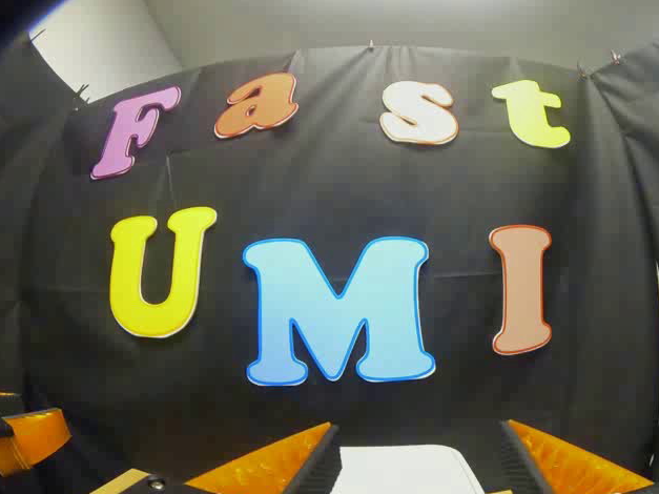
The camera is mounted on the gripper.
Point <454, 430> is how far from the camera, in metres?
About 0.536 metres from the camera.
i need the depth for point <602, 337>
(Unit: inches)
The depth is 20.2 inches.
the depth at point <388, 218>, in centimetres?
Point <388, 218> sits about 65.5 centimetres away.
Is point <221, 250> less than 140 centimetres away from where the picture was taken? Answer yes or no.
Yes.
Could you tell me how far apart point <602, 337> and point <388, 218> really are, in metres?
That's roughly 0.552 metres.
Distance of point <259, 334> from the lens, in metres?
Roughly 0.589 metres.
